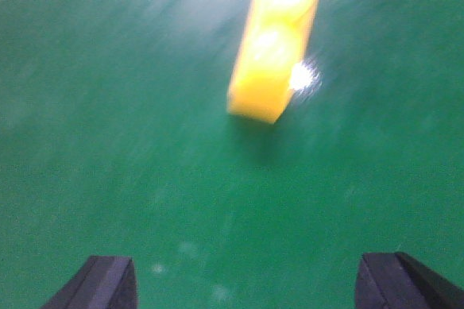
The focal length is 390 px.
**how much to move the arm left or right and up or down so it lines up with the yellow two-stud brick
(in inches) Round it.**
Right: 1 inch and up: 3 inches.

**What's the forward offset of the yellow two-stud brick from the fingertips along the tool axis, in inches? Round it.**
5 inches.

